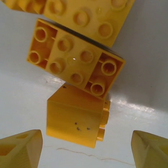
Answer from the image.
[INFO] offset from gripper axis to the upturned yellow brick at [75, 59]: left 0.3in, up 1.8in
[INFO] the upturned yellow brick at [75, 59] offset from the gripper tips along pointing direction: 0.9in
